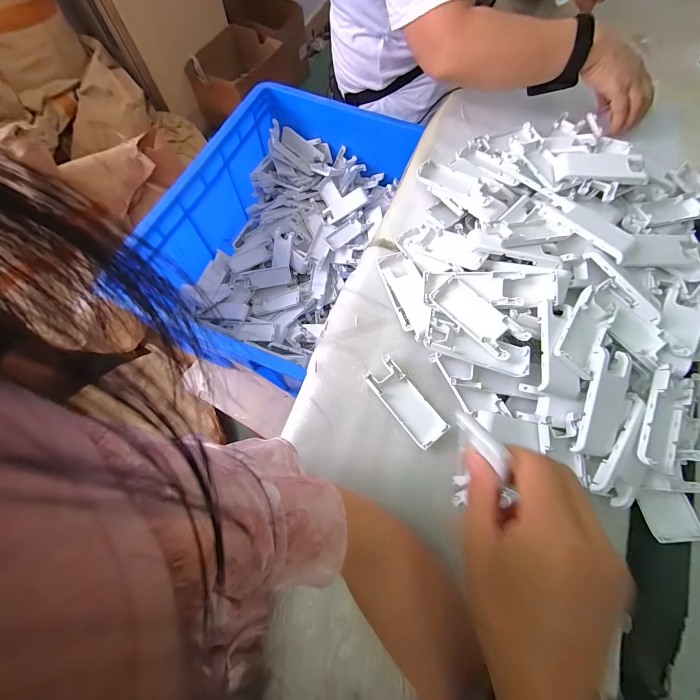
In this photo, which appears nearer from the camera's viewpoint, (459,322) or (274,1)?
(459,322)

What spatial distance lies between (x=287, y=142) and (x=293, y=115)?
0.168 ft

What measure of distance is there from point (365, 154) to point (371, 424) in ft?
1.949

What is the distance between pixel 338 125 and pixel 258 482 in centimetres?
69.7

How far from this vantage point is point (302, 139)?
65.7 centimetres

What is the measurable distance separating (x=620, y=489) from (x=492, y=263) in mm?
258

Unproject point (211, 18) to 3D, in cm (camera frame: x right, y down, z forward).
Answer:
(-61.0, -146.3, 135.2)

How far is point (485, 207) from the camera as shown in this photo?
15.09 inches

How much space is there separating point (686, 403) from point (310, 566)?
0.378 metres

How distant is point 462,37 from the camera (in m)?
0.415

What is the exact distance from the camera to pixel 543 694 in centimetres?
13.6

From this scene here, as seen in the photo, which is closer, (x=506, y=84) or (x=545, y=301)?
(x=545, y=301)

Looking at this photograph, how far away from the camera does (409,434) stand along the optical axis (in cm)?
33.3

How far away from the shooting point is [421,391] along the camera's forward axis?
34.7 centimetres

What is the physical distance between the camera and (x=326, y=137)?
2.129 ft

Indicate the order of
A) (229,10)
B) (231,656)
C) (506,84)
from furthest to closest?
(229,10), (506,84), (231,656)

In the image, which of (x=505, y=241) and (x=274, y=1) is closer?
(x=505, y=241)

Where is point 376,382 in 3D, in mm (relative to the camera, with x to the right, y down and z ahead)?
(30, 36, 344)

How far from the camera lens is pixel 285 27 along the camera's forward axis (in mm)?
1392

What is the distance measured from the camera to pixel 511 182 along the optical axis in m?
0.406

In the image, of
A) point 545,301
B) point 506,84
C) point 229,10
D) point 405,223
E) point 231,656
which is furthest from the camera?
point 229,10

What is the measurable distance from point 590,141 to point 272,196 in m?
0.587

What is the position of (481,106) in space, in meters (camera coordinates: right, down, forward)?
(0.218, -0.404, 0.509)
